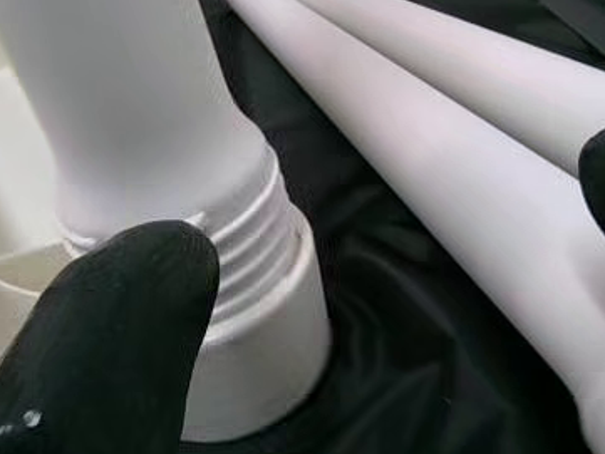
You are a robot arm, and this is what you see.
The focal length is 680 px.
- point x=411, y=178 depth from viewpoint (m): 0.209
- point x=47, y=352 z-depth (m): 0.069
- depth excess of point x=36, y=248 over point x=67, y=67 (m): 0.044
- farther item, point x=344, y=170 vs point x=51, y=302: point x=344, y=170
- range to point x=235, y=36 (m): 0.405
